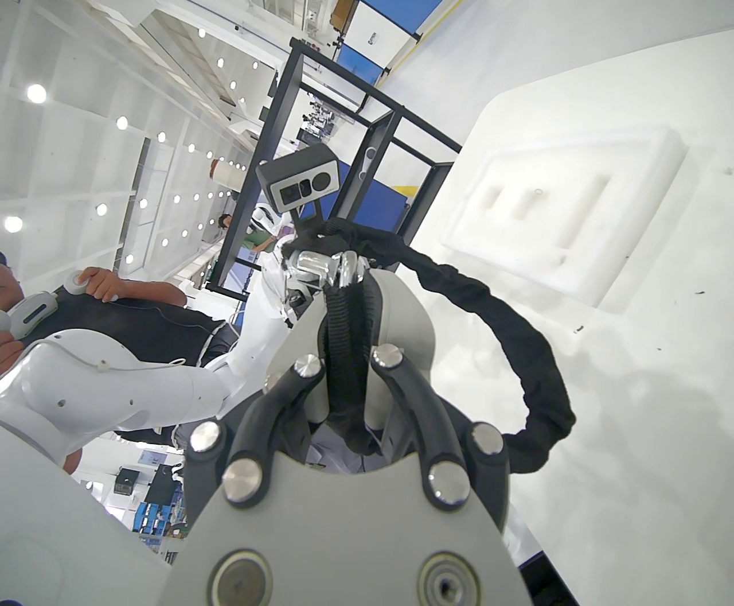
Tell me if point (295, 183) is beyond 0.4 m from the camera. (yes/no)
no
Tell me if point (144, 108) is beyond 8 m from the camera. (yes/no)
no
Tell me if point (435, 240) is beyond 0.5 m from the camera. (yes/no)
yes
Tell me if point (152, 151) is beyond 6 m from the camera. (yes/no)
no
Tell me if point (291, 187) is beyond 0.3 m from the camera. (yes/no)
no
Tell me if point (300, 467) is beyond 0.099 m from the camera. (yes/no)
no
